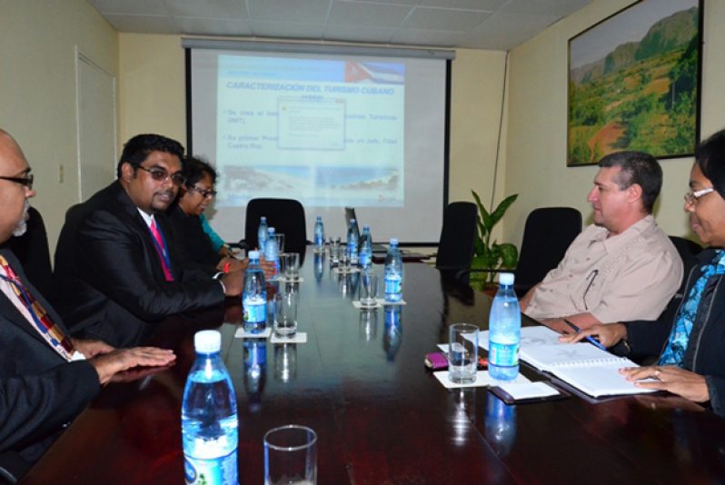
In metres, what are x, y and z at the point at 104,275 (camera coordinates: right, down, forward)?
(-0.94, 0.12, 1.94)

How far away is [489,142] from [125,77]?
3840 mm

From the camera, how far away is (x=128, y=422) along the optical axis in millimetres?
981

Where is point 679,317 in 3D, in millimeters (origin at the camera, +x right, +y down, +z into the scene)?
(980, 232, 1645)

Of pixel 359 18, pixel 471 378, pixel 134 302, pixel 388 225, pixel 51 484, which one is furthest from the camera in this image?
pixel 388 225

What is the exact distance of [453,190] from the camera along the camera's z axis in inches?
233

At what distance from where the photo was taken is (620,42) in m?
3.96

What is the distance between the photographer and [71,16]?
4098 mm

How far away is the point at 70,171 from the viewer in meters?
4.19

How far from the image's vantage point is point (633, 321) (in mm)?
1835

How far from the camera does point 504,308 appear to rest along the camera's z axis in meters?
1.33

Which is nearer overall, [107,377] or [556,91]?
[107,377]

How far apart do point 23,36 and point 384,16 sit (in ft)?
9.14

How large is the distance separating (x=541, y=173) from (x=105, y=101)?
418 cm

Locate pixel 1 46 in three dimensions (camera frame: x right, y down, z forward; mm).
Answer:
(-2128, -1154, 3131)

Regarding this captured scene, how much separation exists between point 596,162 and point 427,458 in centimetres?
395

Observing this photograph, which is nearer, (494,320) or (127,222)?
(494,320)

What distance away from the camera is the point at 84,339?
70.3 inches

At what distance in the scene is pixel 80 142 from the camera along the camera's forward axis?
4.38 m

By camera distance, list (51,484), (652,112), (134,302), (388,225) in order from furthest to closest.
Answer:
(388,225)
(652,112)
(134,302)
(51,484)

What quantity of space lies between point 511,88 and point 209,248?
381cm

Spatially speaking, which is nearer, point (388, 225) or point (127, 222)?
point (127, 222)

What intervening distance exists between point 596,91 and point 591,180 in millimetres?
706
